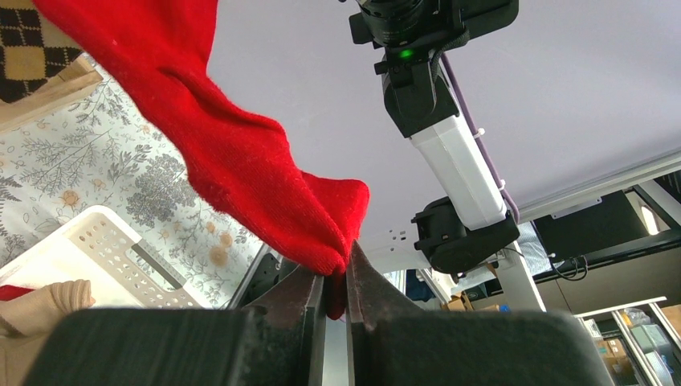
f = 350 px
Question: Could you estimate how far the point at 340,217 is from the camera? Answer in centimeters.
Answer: 11.6

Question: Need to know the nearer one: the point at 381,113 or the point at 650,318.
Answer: point at 381,113

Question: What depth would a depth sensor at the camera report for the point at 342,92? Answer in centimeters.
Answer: 74.2

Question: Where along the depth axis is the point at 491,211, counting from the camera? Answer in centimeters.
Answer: 42.4

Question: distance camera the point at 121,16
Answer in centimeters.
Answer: 10.7

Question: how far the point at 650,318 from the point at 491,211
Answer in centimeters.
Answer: 412.0

